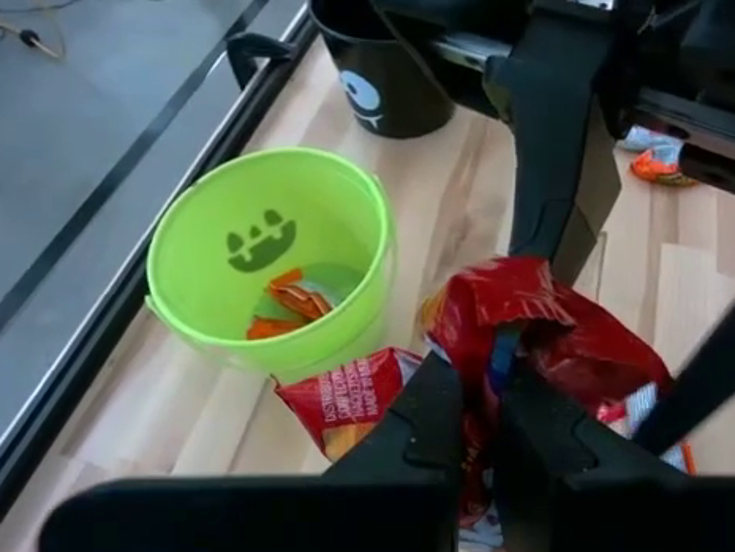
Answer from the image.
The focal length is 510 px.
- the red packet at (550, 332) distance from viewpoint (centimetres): 10.1
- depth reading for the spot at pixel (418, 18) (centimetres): 12.8
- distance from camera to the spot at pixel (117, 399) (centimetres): 40.8
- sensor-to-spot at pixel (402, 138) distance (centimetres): 50.6
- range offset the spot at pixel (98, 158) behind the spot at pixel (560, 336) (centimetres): 178.4
